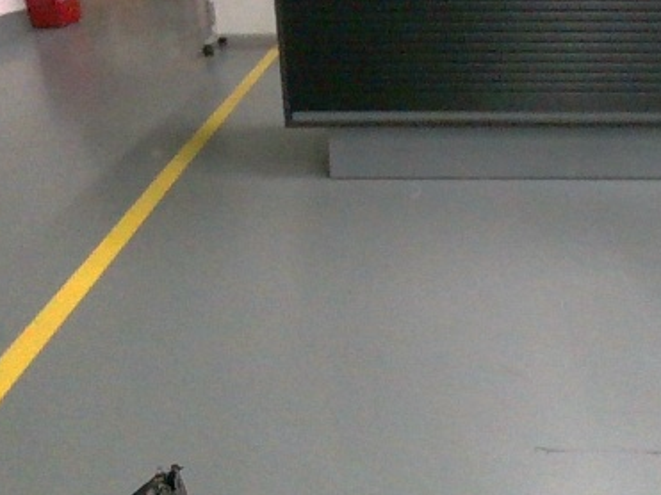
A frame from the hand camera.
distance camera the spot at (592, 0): Around 161cm.
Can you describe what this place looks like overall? It's an indoor space with a smooth grey floor, marked by a line that runs diagonally along the left side. A large dark unit with horizontal slats stands on a grey base at the upper right, and something red sits in the far left corner. Most of the floor in front is open and clear.
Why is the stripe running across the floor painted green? The stripe on the floor is actually yellow, not green.
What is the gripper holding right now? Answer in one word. Nothing
